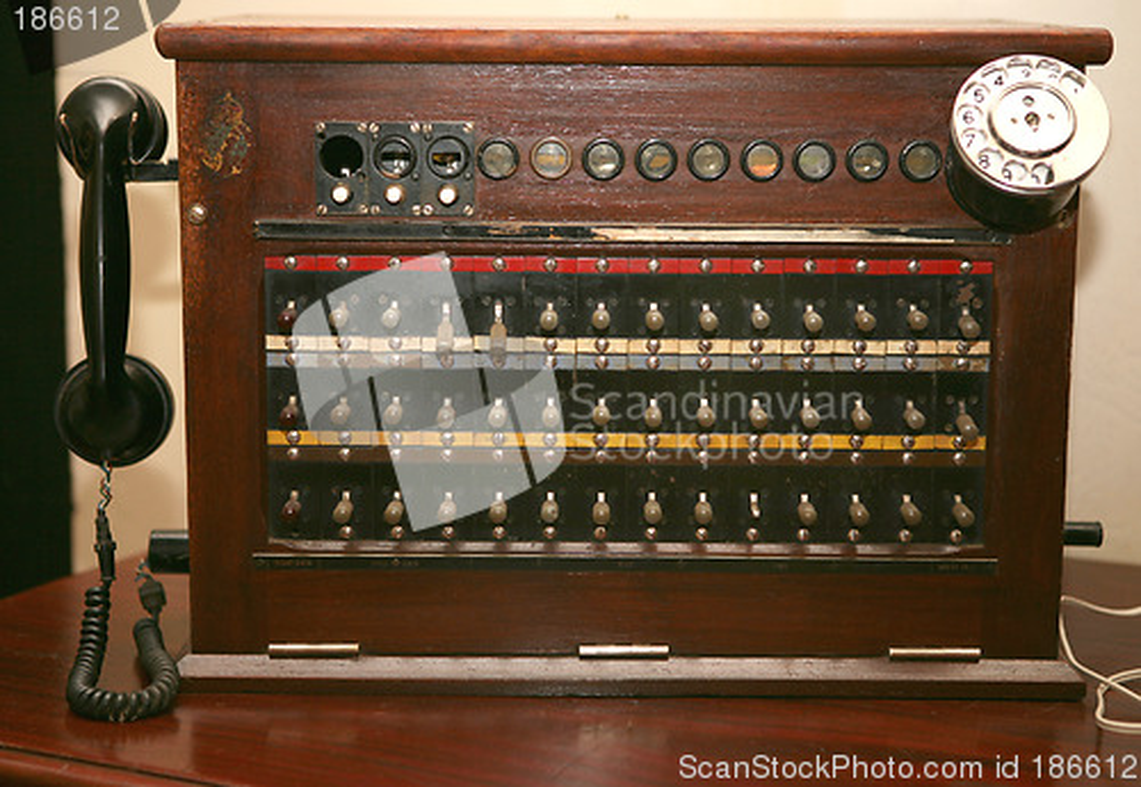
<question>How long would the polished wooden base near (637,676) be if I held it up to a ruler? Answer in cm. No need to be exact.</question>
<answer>About 50 cm</answer>
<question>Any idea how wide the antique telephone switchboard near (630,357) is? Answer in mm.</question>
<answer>About 486 mm</answer>
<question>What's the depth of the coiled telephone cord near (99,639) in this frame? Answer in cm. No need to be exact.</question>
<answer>About 96 cm</answer>
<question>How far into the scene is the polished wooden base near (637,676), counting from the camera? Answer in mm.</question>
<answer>About 958 mm</answer>
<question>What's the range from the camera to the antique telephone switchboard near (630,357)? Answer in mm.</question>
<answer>About 957 mm</answer>
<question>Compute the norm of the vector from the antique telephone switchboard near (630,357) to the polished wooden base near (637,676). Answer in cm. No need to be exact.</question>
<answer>About 18 cm</answer>
